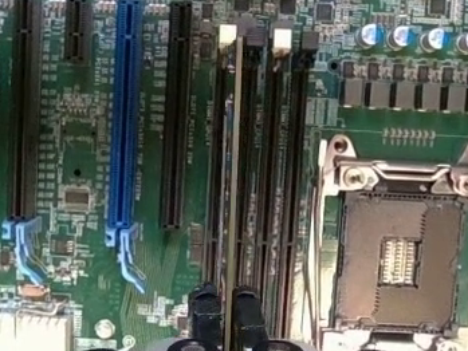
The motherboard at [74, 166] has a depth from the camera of 8.6 in.
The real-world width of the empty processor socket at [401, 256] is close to 1.9 in.
